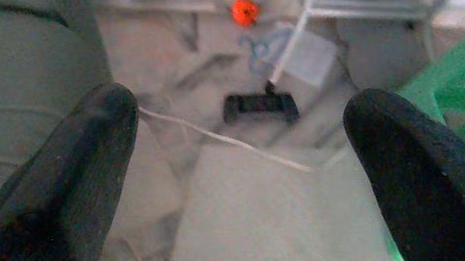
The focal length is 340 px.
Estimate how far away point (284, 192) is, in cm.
84.1
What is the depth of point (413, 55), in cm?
97.1
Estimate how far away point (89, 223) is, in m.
0.068
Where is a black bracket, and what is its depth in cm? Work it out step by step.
Location: (260, 106)
Endpoints: (224, 102), (294, 102)
Size in pixels = 294 - 224 = 70 px
True size: about 19.7 cm
Distance from the camera = focal length * true size / size in pixels = 340 * 19.7 / 70 = 95.7 cm
